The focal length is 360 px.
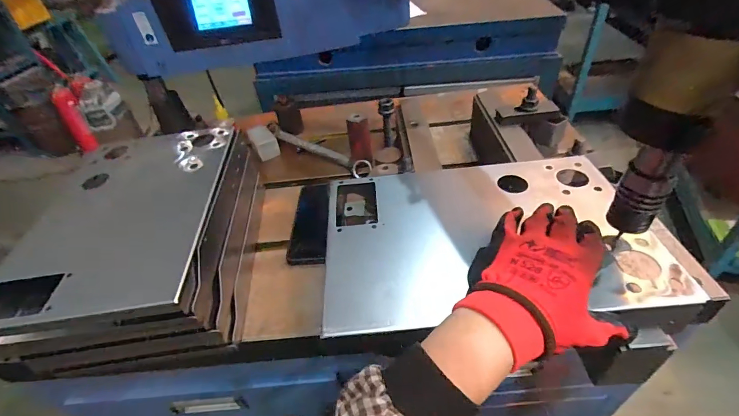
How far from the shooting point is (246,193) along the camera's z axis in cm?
52.9

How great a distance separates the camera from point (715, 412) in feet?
3.468

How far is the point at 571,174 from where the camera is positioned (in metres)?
0.405

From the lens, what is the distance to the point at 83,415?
1020 millimetres

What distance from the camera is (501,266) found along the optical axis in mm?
272

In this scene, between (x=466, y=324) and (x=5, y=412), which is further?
(x=5, y=412)

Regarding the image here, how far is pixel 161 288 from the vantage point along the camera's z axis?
0.386m

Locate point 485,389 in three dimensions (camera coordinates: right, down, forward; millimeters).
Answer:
(71, 112, 221)

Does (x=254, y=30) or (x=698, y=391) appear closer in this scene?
(x=254, y=30)

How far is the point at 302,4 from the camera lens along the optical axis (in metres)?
0.653

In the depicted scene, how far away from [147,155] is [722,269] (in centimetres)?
161.0

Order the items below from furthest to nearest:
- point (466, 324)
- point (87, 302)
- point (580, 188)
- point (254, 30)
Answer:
point (254, 30) → point (580, 188) → point (87, 302) → point (466, 324)

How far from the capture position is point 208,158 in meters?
0.492

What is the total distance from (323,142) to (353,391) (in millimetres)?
578

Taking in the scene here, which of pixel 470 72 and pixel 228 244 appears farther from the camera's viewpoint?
pixel 470 72

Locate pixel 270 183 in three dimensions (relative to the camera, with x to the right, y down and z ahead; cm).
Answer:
(-18.1, -4.4, 65.8)

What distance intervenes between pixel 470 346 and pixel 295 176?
1.691 ft

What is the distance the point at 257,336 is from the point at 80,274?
190mm

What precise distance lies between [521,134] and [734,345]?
124.6 centimetres

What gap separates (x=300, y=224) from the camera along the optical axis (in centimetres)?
54.9

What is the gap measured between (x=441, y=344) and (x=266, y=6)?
656mm

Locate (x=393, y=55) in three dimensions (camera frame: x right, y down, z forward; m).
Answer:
(0.081, -0.522, 1.231)

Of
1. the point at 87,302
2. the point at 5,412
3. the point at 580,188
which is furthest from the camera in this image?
the point at 5,412
